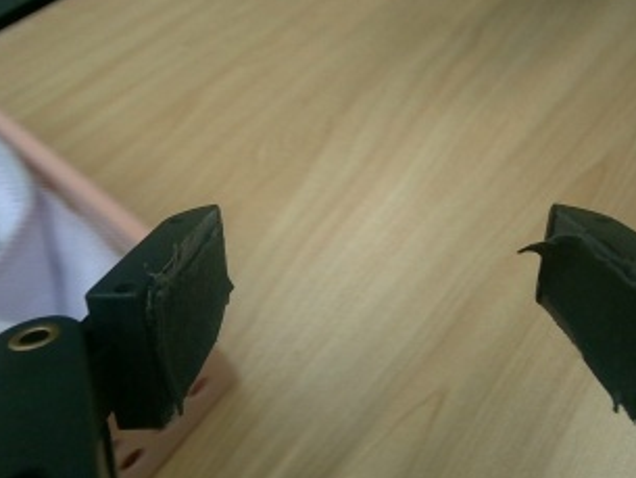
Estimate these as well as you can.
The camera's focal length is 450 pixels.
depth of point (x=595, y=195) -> about 20.6 centimeters
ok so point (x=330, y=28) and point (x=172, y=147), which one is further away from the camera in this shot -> point (x=330, y=28)
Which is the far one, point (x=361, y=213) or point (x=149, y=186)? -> point (x=149, y=186)
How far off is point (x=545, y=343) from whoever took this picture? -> about 17.1 centimeters
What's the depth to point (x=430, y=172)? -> about 23.3 centimeters
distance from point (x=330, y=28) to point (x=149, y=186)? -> about 17.8 centimeters
